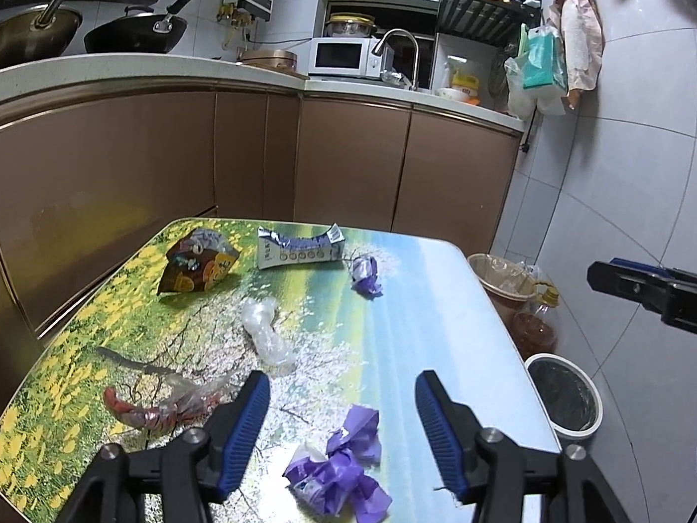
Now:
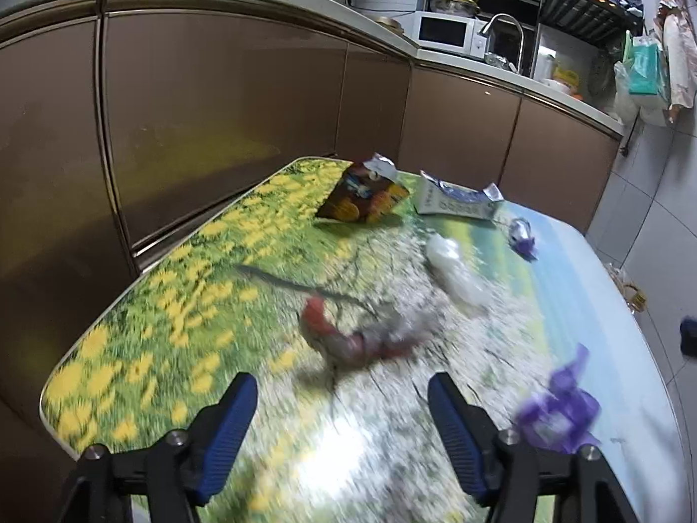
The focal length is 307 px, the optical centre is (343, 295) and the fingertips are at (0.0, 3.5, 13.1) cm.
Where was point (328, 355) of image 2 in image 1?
[135, 426]
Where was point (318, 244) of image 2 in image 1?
[158, 320]
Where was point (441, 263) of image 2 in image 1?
[248, 328]
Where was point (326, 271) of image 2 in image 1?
[158, 346]
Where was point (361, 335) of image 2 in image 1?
[158, 407]
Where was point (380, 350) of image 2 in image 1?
[175, 418]
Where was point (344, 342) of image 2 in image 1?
[141, 416]
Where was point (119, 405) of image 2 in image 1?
[26, 464]
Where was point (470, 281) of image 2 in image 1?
[269, 344]
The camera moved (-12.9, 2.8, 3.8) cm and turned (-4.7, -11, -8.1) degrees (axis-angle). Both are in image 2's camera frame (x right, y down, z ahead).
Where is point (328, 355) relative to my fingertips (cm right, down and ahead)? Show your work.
Same point in image 1: (135, 426)
Lens distortion: too large to triangulate
Estimated depth ≈ 17.8 cm
Right of the camera = (x - centre x) × depth / focal length = (328 - 343) × 17.8 / 307 = -0.9 cm
Down from the camera = (y - centre y) × depth / focal length = (355 - 295) × 17.8 / 307 = 3.5 cm
Offset = (right, down, depth) - fingertips = (-0.9, 3.5, 17.8) - (0.0, 3.5, 13.1) = (-0.9, 0.0, 4.7) cm
Would the fingertips close on that exact spot? no
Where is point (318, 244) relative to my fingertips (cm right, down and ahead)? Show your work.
Same point in image 1: (158, 320)
Lens distortion: too large to triangulate
Estimated depth ≈ 31.3 cm
Right of the camera = (x - centre x) × depth / focal length = (318 - 343) × 31.3 / 307 = -2.5 cm
Down from the camera = (y - centre y) × depth / focal length = (244 - 295) × 31.3 / 307 = -5.2 cm
Offset = (right, down, depth) - fingertips = (-2.5, -5.2, 31.3) - (0.0, 3.5, 13.1) = (-2.5, -8.7, 18.2) cm
Would the fingertips close on that exact spot? no
